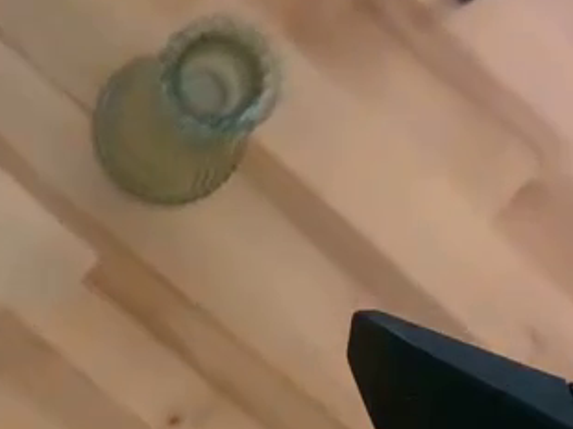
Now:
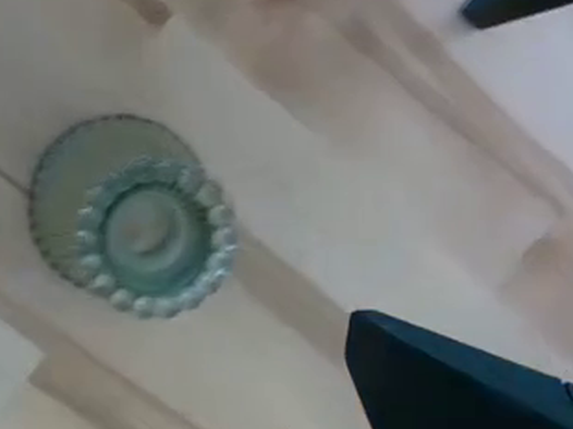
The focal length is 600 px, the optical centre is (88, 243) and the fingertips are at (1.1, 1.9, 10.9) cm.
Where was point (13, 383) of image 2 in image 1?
[68, 283]
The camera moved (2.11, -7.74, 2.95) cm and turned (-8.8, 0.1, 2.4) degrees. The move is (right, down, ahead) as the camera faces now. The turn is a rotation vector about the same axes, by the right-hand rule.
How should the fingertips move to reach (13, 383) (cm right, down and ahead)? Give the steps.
Match in image 1: (68, 283)
Lens distortion: small
Without the rotation = (68, 283) rotated by (8.8, -0.1, -2.4) degrees = (67, 192)
Shift in y = 192 - 383 = -191 px
Pixels from centre = 192 - 243 = -51 px
Depth = (focal length * move down - pixels from centre * move ahead) / shift = (600 * (-7.74) - (-51) * 2.95) / (-191) = (-4644 - (-150.45)) / (-191) = -4493.55 / (-191) = 23.5 cm
Right of the camera = (x - centre x) * depth / focal length = (13 - 88) * 23.5 / 600 = -2.9 cm
Down from the camera = (y - centre y) * depth / focal length = (383 - 243) * 23.5 / 600 = 5.5 cm
From the fingertips = (right, down, depth) - fingertips = (-2.9, 5.5, 23.5) - (1.1, 1.9, 10.9) = (-4.0, 3.6, 12.6) cm
Between the fingers? no
